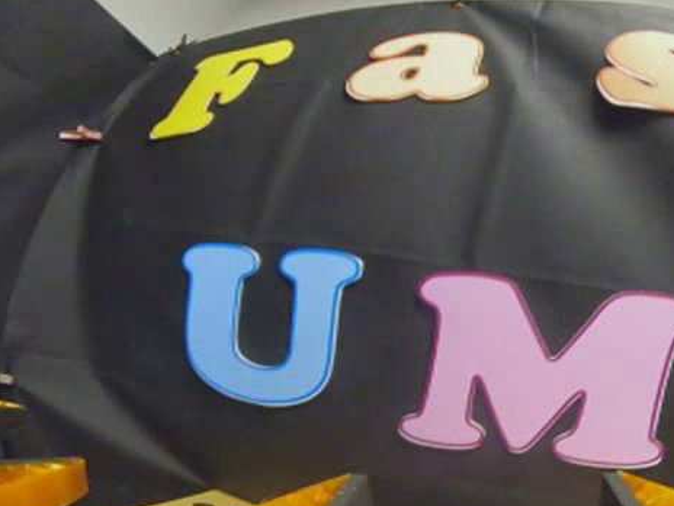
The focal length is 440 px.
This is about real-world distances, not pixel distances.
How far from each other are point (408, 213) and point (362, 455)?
401mm

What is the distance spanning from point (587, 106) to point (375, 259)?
1.313 ft

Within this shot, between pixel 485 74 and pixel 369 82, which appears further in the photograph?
pixel 369 82

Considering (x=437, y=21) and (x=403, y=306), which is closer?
(x=403, y=306)

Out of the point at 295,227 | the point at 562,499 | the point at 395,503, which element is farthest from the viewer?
the point at 295,227

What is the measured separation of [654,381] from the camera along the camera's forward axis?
413 mm

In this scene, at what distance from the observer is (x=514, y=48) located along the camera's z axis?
24.18 inches

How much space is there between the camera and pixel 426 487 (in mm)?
531

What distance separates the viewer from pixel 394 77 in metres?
0.71

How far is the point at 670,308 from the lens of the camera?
1.384 feet

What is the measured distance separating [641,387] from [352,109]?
0.65 meters

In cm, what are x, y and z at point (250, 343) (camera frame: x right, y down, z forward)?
(-14.9, 15.9, 70.4)

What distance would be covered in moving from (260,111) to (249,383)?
0.55m

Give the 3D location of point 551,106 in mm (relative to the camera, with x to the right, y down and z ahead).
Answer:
(285, -259, 556)

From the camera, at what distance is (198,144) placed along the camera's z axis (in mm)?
777

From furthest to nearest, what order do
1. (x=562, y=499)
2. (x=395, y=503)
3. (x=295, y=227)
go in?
(x=295, y=227), (x=395, y=503), (x=562, y=499)

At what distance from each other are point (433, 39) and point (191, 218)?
1.820ft

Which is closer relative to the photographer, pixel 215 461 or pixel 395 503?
pixel 395 503

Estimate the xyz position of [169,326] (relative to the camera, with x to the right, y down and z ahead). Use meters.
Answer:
(-0.329, 0.132, 0.772)

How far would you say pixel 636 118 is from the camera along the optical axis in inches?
19.20

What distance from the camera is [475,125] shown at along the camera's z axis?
59.8 cm

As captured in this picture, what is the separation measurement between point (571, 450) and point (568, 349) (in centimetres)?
15.2

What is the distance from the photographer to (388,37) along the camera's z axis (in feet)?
2.48
